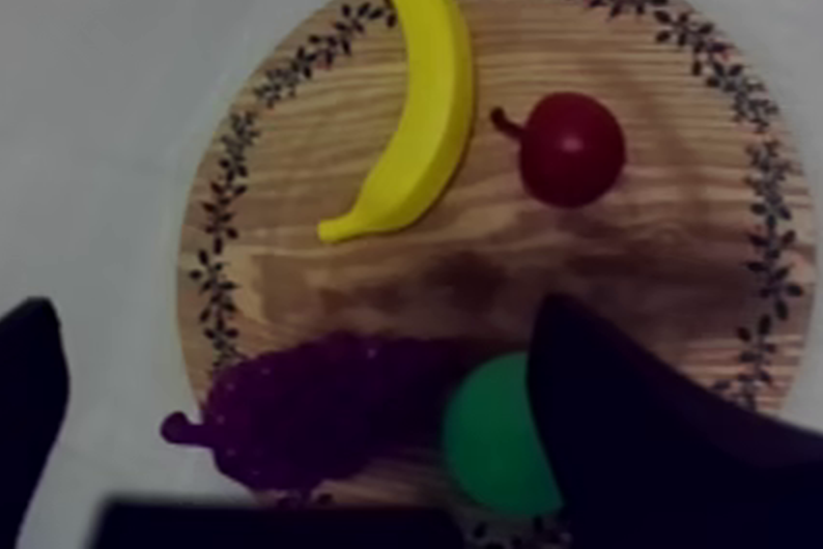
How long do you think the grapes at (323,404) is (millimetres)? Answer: ~122 mm
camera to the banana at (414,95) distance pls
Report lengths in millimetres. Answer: ~337 mm
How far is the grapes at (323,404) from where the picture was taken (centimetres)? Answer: ~31.5 cm
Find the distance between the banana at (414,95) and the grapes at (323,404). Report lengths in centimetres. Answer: ~14.3 cm
